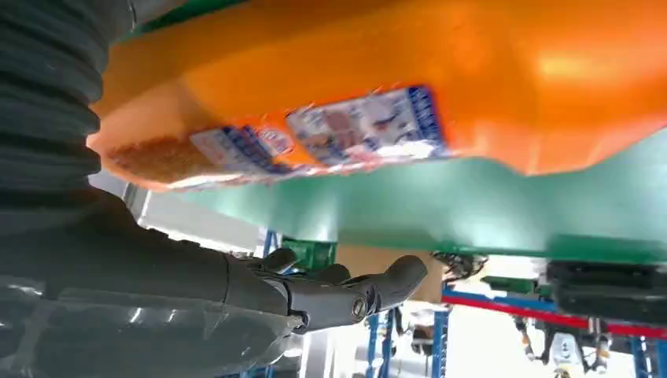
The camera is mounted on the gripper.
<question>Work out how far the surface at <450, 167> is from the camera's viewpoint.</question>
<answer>Estimated at 27.4 cm.</answer>
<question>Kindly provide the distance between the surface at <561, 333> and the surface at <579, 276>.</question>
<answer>It comes to 339.4 cm.</answer>
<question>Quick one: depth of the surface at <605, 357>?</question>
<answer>304.8 cm.</answer>
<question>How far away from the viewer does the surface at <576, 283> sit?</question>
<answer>Roughly 62.5 cm.</answer>
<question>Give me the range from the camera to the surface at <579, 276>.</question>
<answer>I'd estimate 62.6 cm.</answer>
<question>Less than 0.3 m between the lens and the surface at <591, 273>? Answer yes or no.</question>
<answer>no</answer>
